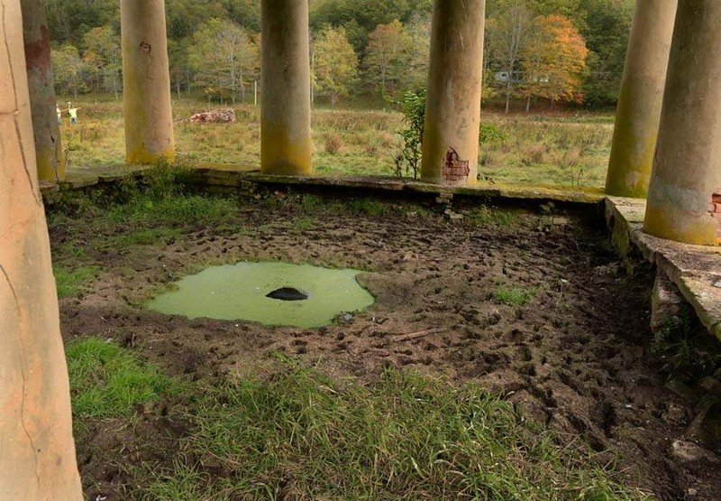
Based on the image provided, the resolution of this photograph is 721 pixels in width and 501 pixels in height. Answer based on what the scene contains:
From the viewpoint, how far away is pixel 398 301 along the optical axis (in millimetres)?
5469

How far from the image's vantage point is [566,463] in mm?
2961

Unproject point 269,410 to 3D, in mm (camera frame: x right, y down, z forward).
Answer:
(-526, 926, 3363)

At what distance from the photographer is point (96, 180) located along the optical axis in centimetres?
893

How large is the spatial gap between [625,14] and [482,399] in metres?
46.7

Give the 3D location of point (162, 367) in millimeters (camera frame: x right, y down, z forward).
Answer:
(-1362, 806, 3988)

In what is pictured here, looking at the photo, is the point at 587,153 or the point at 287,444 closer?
the point at 287,444

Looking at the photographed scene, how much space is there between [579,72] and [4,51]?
4218cm

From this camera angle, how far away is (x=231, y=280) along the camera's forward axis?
607cm

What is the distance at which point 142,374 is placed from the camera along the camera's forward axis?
151 inches

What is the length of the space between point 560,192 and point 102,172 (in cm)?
712

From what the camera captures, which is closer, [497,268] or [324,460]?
[324,460]

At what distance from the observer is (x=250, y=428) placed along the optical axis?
3178mm

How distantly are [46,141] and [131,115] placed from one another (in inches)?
89.1

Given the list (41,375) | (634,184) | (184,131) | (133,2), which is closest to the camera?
(41,375)

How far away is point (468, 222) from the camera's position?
8.44m

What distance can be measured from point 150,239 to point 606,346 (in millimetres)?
5443

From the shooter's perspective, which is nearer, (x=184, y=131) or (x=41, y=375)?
(x=41, y=375)

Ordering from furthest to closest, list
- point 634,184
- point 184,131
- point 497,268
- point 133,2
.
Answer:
point 184,131
point 133,2
point 634,184
point 497,268

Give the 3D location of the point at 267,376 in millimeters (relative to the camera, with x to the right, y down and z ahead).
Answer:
(-612, 827, 3799)

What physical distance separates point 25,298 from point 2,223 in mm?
217

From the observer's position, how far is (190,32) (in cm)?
5956

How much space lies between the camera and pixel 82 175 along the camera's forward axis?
9.08 metres
